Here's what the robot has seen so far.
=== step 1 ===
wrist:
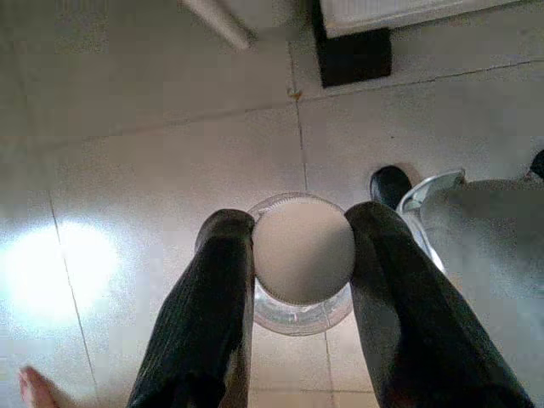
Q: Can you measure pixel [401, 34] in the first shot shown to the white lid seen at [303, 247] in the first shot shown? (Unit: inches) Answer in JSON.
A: {"value_in": 22.9}
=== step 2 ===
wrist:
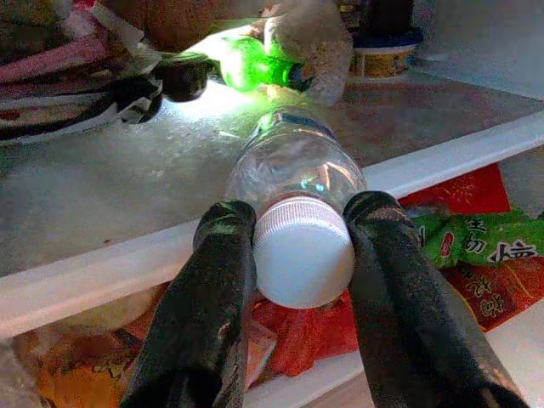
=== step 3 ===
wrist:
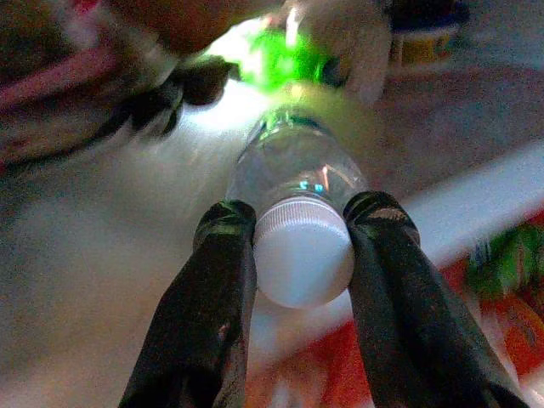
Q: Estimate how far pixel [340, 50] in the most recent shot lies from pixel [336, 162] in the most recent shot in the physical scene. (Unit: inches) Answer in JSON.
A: {"value_in": 9.5}
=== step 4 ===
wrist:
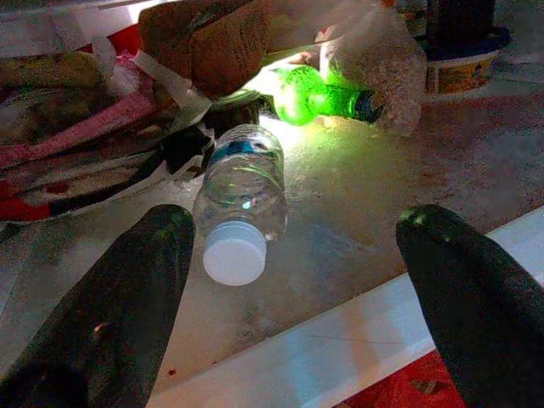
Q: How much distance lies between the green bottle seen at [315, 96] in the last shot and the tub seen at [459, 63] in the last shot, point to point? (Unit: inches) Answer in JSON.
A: {"value_in": 6.3}
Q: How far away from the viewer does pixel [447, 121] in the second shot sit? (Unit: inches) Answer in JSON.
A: {"value_in": 13.2}
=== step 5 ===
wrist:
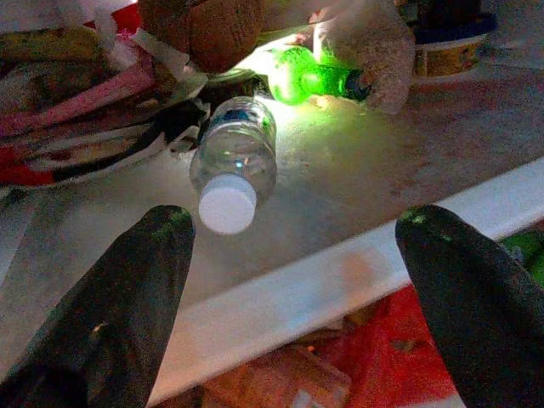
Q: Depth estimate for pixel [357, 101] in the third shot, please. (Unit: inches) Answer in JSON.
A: {"value_in": 13.5}
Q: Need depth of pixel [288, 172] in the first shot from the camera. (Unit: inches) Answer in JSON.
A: {"value_in": 25.2}
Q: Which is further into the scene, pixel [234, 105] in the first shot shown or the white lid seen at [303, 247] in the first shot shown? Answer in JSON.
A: {"value": "pixel [234, 105] in the first shot shown"}
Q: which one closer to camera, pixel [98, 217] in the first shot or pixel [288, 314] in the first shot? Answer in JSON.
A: {"value": "pixel [288, 314] in the first shot"}
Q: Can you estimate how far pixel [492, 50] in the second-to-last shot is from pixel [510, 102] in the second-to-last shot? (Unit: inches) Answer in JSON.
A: {"value_in": 2.5}
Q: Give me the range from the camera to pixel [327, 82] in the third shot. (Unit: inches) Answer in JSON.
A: {"value_in": 13.1}
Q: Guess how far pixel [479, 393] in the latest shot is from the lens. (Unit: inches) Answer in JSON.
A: {"value_in": 2.7}
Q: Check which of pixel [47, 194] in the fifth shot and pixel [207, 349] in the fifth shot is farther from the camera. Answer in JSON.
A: {"value": "pixel [47, 194] in the fifth shot"}
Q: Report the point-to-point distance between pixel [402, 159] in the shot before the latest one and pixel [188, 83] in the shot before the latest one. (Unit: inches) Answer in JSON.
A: {"value_in": 7.5}
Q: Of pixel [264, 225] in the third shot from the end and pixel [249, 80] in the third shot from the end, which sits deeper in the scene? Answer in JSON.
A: {"value": "pixel [249, 80] in the third shot from the end"}
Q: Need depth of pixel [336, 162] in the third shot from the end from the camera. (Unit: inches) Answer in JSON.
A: {"value_in": 5.2}
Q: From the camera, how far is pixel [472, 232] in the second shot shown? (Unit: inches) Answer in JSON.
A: {"value_in": 14.2}
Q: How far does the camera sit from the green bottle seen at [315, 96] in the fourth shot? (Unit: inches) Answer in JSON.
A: {"value_in": 14.6}
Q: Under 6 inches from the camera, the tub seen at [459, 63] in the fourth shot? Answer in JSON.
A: {"value": false}
